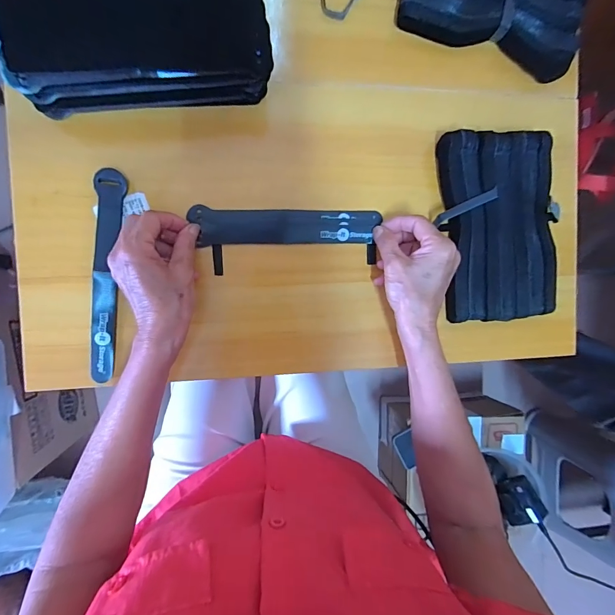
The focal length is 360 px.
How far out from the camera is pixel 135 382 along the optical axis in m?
0.301

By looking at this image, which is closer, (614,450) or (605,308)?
(614,450)

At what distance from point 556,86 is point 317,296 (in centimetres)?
35.9

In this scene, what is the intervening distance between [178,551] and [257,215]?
0.946 ft

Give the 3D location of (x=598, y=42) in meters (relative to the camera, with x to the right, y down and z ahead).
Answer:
(0.514, -0.468, 0.634)

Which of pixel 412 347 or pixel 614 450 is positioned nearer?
pixel 412 347

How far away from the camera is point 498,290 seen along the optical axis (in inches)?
15.34

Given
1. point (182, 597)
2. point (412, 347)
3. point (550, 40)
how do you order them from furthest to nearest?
point (550, 40)
point (412, 347)
point (182, 597)

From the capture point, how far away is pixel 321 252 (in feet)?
1.248

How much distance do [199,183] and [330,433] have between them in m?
0.338

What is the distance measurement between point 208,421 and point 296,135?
13.46 inches

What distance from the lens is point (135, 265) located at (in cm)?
28.9

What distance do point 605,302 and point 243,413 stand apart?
115.8 centimetres

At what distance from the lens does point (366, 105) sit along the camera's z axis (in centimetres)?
38.7

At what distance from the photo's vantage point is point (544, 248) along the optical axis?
1.292 feet

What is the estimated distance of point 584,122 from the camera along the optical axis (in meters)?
0.665

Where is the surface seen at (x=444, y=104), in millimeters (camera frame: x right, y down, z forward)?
(152, -225, 398)

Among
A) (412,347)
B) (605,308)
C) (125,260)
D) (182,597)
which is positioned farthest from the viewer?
(605,308)

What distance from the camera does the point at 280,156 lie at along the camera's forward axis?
14.47 inches

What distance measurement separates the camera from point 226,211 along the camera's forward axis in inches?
14.21

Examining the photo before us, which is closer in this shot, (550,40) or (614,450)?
(550,40)

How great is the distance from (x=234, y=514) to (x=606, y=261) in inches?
47.25

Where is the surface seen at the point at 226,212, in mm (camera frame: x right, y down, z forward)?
(-81, -95, 361)
